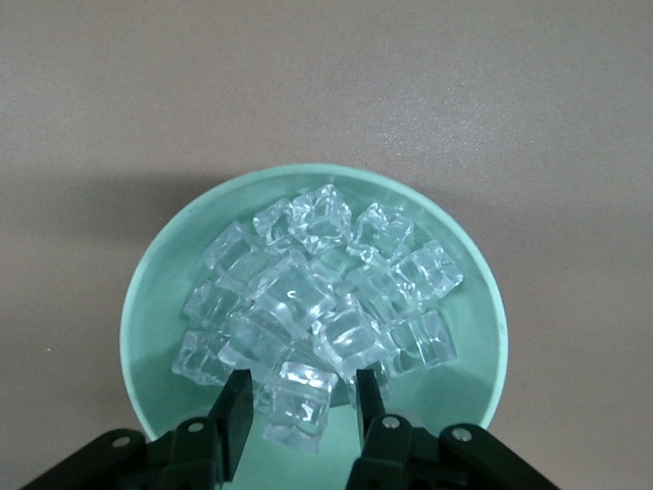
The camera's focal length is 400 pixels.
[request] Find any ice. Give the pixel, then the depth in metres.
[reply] (x=305, y=403), 0.161 m
